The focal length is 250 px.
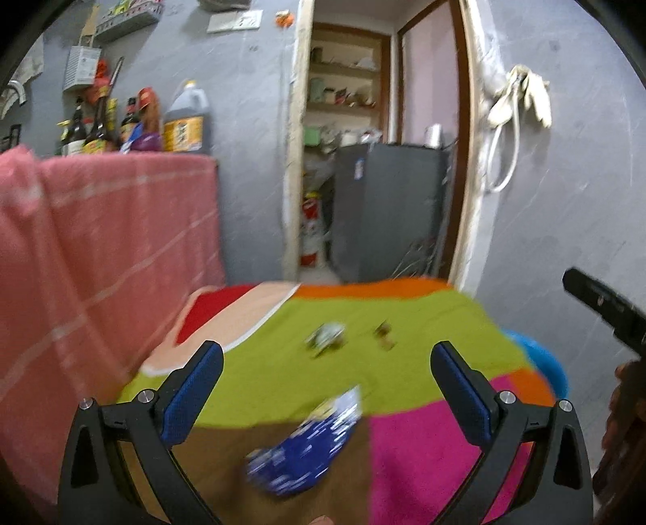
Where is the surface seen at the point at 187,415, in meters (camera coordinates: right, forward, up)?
(-0.048, 0.066, -0.050)

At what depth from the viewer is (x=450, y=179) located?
0.98 meters

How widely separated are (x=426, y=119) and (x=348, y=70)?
87.2 centimetres

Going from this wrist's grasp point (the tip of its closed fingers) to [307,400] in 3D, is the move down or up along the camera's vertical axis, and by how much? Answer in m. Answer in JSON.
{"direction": "down", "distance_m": 0.087}

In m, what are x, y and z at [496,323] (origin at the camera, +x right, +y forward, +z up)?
(0.736, 0.862, -0.220)

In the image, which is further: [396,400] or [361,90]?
[361,90]

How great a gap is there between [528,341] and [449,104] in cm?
127.8

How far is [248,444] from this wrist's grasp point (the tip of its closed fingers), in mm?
126

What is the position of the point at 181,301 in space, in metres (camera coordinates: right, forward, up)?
(-0.249, 0.376, -0.050)

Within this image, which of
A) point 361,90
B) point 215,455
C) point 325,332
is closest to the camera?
point 215,455

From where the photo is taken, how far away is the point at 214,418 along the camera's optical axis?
0.577ft

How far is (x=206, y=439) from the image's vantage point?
155 mm

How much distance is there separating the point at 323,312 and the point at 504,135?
1012 mm

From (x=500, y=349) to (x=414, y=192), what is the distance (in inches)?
42.21

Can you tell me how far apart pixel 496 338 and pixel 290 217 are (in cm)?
64.2

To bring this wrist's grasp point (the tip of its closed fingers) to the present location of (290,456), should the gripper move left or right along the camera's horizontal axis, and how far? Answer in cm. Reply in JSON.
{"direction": "left", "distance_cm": 2.7}

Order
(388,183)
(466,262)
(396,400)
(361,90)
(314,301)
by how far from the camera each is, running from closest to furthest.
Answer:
1. (396,400)
2. (314,301)
3. (466,262)
4. (388,183)
5. (361,90)

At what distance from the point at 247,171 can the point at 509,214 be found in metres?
0.98

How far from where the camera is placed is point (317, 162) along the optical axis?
1.67 meters

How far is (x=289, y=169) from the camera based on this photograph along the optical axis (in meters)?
0.69

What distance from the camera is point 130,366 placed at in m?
0.22

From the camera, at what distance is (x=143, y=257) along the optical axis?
10.13 inches

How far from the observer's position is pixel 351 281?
138.1 centimetres

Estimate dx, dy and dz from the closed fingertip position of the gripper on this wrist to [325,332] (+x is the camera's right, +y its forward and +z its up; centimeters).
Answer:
(0.2, 15.4, -3.7)

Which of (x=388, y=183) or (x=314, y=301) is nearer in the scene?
(x=314, y=301)

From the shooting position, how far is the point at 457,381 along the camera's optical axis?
0.250ft

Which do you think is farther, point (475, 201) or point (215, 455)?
point (475, 201)
